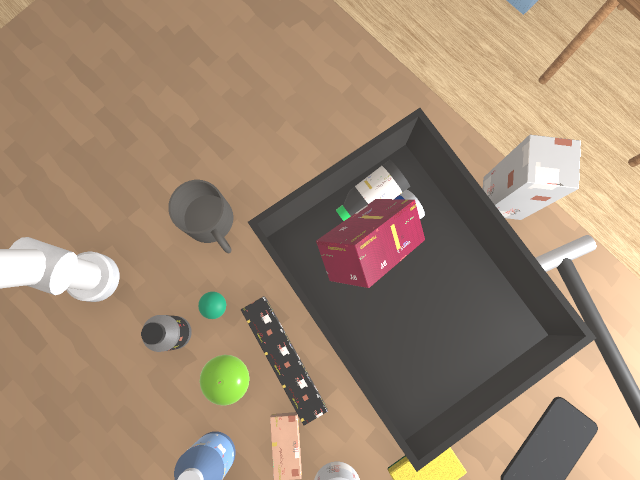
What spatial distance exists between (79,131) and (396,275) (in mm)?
583

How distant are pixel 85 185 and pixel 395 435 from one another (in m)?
0.625

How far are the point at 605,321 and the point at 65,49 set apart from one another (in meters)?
1.009

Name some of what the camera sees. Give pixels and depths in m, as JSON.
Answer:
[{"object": "box", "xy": [284, 360], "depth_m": 0.771}]

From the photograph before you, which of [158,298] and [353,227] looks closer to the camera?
[353,227]

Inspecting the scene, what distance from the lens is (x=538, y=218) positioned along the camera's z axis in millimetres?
843

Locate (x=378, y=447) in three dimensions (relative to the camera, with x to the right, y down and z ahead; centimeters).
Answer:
(8.9, 31.6, 78.3)

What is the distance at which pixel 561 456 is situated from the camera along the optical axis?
773mm

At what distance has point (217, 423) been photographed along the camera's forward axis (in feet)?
2.592

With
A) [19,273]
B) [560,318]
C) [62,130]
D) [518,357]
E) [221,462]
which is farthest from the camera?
[62,130]

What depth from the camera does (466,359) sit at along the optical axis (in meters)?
0.802

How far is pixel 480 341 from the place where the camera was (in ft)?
2.647

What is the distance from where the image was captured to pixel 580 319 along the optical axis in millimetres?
697

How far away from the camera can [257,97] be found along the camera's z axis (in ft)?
2.884

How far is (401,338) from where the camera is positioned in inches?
31.80

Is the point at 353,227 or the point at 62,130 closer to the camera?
the point at 353,227

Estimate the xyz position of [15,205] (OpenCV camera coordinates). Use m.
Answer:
(-0.502, -0.057, 0.848)

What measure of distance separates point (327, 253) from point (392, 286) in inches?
7.20
